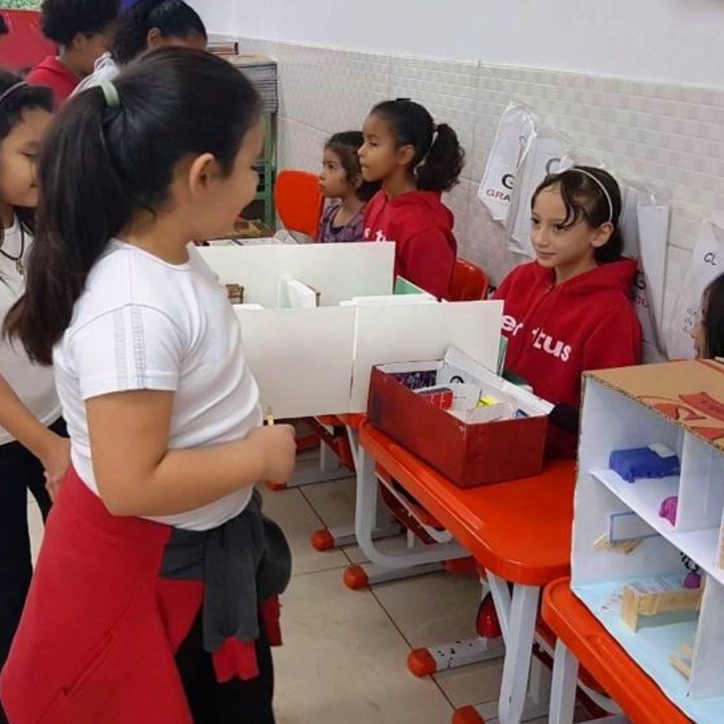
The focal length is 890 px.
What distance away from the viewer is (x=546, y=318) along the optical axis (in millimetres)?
1851

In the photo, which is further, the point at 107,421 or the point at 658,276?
the point at 658,276

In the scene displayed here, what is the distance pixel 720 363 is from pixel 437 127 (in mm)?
1449

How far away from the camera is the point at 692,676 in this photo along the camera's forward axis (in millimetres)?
963

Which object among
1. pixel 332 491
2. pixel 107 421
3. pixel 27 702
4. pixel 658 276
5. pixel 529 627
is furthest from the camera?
pixel 332 491

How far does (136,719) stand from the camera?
3.56ft

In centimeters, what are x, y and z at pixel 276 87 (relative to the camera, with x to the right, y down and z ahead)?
(-38, -120, 389)

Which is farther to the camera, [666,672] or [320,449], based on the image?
[320,449]

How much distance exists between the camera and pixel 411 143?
92.4 inches

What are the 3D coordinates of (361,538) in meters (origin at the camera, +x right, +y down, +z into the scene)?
(0.00, 0.38, 1.91)

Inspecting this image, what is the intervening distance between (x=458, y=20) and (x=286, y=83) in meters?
1.51

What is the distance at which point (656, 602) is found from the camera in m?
1.07

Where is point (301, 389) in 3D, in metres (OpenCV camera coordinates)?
(-0.11, 0.05, 1.59)

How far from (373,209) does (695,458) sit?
1644 mm

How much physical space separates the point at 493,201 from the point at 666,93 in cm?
63

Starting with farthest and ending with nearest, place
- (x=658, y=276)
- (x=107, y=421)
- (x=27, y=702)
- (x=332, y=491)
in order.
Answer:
1. (x=332, y=491)
2. (x=658, y=276)
3. (x=27, y=702)
4. (x=107, y=421)

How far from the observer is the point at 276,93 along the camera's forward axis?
3.92 m

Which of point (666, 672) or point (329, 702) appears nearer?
point (666, 672)

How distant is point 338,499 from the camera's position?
264 cm

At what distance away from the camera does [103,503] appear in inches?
40.1

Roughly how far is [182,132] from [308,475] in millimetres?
1910

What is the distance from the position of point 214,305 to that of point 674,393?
0.52 metres

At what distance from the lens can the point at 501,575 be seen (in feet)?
4.01
